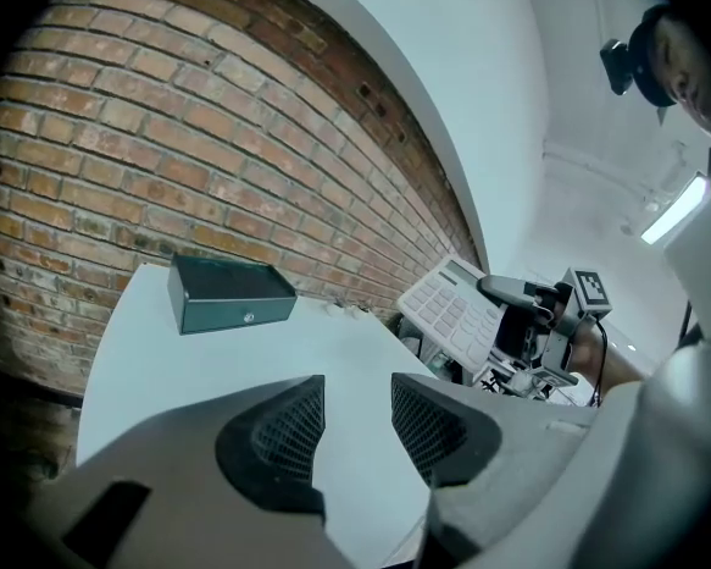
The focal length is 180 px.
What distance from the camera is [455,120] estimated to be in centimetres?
40.7

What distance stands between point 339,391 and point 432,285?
0.896 ft

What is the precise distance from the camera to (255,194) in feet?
1.278

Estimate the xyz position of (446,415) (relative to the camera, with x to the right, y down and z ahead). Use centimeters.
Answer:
(3.8, 5.6, 6.4)

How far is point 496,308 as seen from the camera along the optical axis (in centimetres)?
21.8

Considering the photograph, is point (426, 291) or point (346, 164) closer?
point (426, 291)

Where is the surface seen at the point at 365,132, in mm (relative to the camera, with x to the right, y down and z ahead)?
(26, -441, 443)

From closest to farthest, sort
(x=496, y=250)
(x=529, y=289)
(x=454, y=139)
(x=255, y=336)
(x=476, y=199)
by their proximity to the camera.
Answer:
(x=529, y=289) → (x=255, y=336) → (x=454, y=139) → (x=476, y=199) → (x=496, y=250)

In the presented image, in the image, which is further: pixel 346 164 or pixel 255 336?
pixel 346 164

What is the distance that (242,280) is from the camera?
366 millimetres

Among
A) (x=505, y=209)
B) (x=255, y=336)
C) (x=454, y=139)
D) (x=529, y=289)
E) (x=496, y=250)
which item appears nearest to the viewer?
(x=529, y=289)

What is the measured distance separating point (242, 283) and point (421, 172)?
0.725 meters

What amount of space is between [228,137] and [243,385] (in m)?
0.482

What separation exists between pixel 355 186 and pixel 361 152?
0.343 ft

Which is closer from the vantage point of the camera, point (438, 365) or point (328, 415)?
point (328, 415)

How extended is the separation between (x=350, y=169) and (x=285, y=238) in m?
0.277

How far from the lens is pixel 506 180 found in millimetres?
825

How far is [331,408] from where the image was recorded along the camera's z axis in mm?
293

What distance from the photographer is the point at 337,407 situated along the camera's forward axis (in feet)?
0.992

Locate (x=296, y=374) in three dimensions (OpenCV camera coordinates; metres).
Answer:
(-0.112, 0.171, 0.326)

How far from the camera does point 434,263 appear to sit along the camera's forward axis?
1.084 metres

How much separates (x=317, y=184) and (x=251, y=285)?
0.311 m

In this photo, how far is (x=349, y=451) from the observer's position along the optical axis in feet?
0.754
